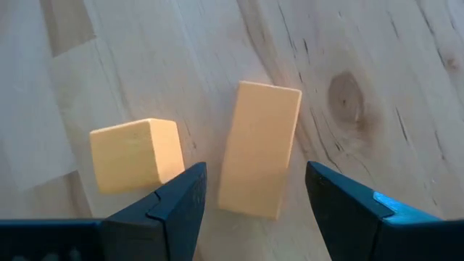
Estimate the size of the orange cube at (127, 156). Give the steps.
Actual span ≈ 4.0 cm
Edge pixels: (93, 163), (180, 147)
Span in the image = √((180 - 93)² + (163 - 147)²) = 88 px
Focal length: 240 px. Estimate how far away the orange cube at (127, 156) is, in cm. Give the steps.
Distance from the camera = focal length × actual span / span in the image = 240 × 4.0 / 88 = 10.9 cm
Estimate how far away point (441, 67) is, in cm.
11.2
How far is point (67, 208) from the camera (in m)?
0.14
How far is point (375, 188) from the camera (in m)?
0.12
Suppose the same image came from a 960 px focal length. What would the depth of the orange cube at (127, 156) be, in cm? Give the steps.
Distance from the camera = focal length × actual span / span in the image = 960 × 4.0 / 88 = 43.6 cm
